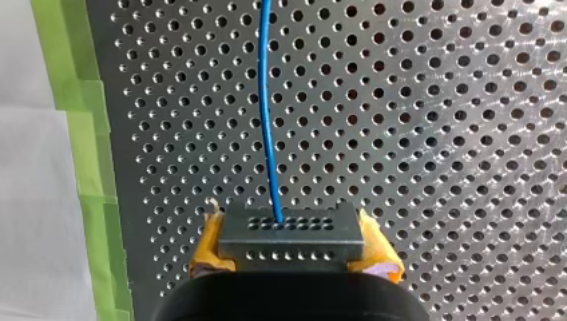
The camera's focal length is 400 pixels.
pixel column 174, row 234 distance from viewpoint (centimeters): 38
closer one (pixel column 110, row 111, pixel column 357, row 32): pixel column 357, row 32
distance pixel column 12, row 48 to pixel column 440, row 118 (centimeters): 37
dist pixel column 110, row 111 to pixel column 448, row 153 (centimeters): 29
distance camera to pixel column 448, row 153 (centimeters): 32
